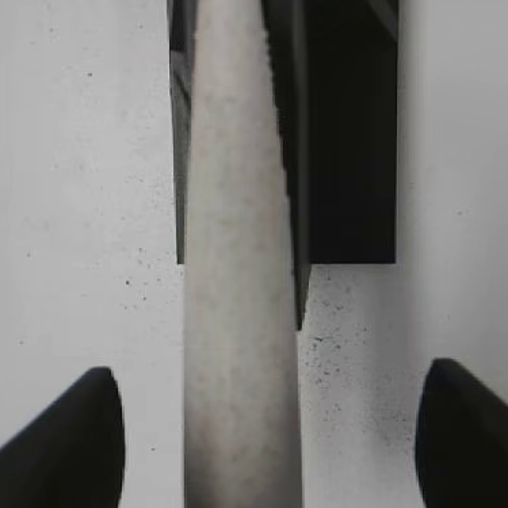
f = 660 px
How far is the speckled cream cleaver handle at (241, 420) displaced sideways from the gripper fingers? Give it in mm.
Just about 5 millimetres left.
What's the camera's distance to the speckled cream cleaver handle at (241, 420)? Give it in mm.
Looks like 100 millimetres.
